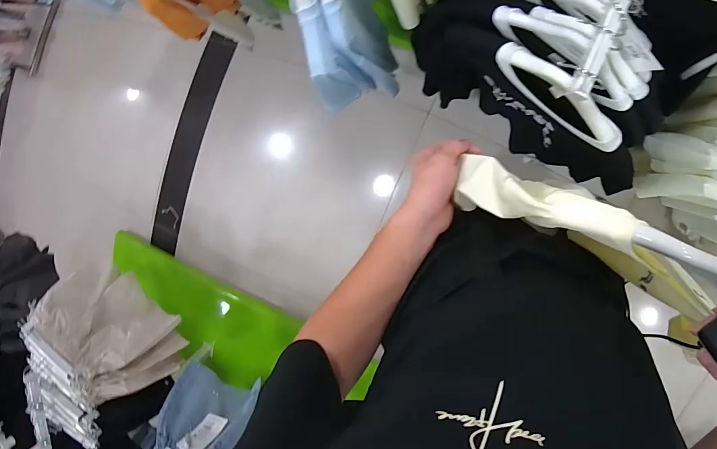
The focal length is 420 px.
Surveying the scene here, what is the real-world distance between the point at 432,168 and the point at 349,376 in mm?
264

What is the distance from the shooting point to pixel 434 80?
2.349 ft

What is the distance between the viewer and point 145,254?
173.6 centimetres

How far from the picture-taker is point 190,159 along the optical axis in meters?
1.645

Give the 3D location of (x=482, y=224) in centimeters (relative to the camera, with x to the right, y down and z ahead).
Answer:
(16.0, -0.2, 52.4)

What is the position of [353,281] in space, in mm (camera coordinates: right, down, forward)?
(-6, 65, 473)

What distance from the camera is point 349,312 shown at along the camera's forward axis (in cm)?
45.1

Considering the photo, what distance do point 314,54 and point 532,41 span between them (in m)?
0.300

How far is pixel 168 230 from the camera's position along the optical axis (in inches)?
67.32

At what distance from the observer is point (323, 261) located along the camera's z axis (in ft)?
5.510

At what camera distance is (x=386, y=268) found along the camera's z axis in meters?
0.463

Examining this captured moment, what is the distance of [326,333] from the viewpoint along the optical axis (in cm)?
44.9

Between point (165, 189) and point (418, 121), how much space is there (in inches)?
43.97

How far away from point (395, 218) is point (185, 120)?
4.829 feet

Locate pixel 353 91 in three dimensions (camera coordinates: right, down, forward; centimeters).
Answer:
(-1.7, -23.5, 71.0)

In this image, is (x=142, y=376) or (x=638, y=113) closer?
(x=638, y=113)

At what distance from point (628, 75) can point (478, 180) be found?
0.861 feet

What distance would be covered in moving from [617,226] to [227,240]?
62.48 inches

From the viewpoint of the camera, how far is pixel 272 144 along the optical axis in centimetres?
162.4
